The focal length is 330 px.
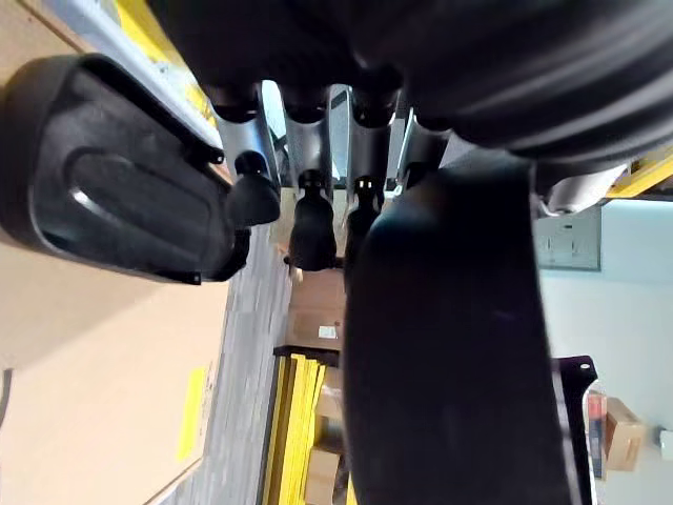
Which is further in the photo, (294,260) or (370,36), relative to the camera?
(294,260)

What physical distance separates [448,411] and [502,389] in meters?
0.013

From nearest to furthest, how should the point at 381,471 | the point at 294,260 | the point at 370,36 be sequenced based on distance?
the point at 370,36 → the point at 381,471 → the point at 294,260

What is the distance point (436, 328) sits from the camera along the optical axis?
0.075m

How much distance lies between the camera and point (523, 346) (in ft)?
0.219

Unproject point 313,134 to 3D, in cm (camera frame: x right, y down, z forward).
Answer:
(-1.1, -4.9, 11.7)

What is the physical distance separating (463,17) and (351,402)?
89 millimetres

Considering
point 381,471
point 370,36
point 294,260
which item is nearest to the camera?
point 370,36

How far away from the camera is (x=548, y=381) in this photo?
0.216 ft

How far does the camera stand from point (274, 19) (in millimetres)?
66

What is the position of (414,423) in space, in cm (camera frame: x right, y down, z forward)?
(1.7, 3.6, 7.7)

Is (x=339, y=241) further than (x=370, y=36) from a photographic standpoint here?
Yes

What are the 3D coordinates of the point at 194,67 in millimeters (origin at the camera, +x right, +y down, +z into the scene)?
(-38, -51, 82)

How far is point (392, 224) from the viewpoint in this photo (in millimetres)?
90

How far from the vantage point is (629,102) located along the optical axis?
2.43 inches

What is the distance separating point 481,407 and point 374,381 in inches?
1.02

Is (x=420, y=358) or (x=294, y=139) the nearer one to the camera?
(x=420, y=358)

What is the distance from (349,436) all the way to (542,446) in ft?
0.163

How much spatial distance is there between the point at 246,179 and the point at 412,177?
0.059 m

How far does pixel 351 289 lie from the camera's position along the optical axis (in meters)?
0.095

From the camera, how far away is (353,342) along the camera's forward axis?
0.300 ft

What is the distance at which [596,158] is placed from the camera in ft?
0.266

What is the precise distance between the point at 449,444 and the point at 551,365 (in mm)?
27
